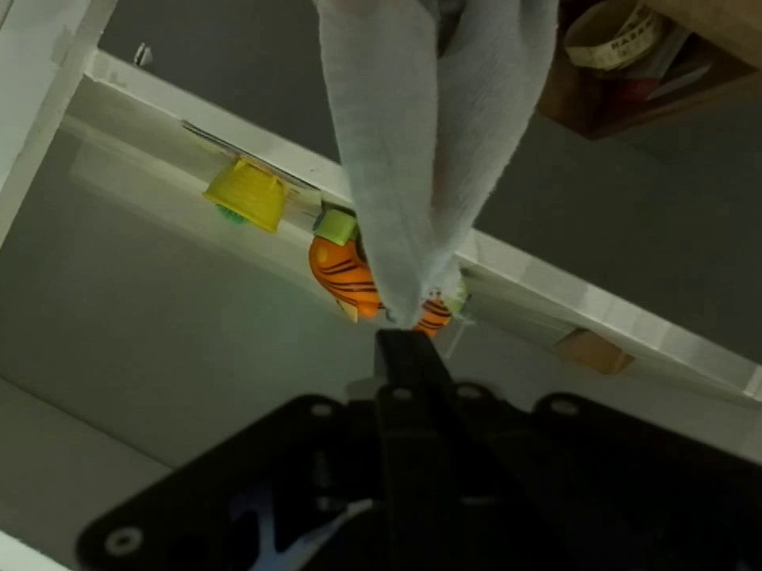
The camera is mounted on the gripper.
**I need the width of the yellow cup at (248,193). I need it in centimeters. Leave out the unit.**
3.4

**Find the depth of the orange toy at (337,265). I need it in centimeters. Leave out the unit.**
39.1

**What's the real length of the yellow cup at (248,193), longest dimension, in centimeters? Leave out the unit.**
5.0

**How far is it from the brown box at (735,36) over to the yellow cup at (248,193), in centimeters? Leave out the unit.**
29.7

